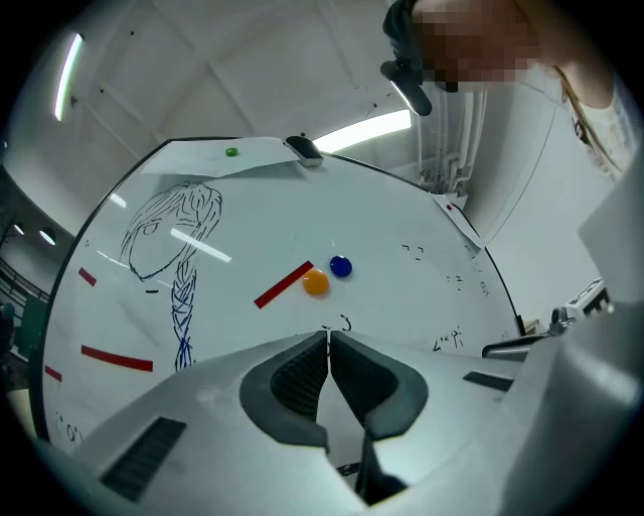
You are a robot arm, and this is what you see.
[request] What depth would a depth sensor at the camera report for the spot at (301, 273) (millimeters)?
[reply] Looks like 177 millimeters.
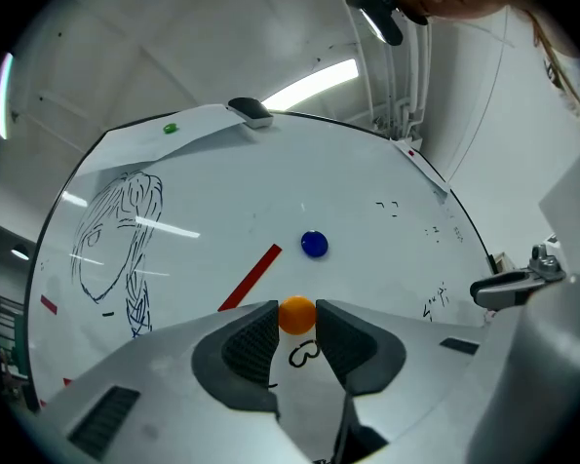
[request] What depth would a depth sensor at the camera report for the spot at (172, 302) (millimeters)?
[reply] Looks like 101 millimeters.
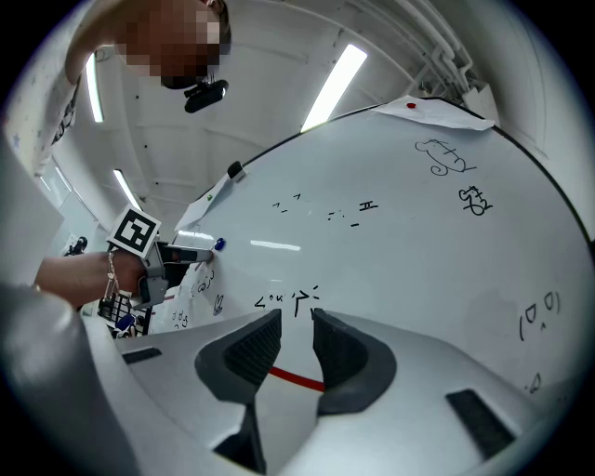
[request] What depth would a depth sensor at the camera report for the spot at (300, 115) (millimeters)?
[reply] Looks like 1797 millimeters.
